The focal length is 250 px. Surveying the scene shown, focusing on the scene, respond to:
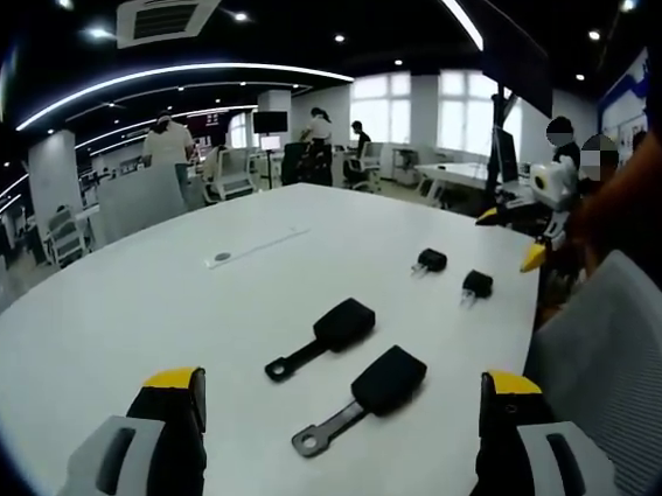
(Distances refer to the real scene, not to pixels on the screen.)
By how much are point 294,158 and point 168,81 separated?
359.8cm

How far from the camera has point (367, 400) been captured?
0.667 ft

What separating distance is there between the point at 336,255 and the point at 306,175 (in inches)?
106.54

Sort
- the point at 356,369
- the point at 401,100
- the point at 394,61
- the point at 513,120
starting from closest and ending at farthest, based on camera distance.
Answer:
the point at 356,369
the point at 513,120
the point at 394,61
the point at 401,100

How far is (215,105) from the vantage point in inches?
212.67

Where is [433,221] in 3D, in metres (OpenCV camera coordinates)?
(0.314, -0.084, 0.710)

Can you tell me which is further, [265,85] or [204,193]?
[265,85]

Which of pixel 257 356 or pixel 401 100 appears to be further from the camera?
pixel 401 100

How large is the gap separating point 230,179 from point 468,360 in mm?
2926

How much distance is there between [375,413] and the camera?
0.670ft

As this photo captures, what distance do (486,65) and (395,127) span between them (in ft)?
13.70

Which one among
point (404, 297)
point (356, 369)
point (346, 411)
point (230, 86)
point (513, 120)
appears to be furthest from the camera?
point (230, 86)

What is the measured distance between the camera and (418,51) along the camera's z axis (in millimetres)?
2985

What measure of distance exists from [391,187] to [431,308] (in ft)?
13.56

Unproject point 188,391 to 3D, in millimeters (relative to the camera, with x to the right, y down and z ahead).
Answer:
(-56, 55, 72)

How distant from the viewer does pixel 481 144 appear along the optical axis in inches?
126.68

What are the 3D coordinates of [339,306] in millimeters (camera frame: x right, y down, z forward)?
(11, 79, 328)

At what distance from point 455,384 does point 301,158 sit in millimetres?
3067

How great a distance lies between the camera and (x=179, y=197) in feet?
3.52

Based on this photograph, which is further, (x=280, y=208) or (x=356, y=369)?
(x=280, y=208)

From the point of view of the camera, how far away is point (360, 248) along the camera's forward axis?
21.89 inches

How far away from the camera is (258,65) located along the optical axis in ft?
12.35

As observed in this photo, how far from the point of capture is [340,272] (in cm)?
46.5
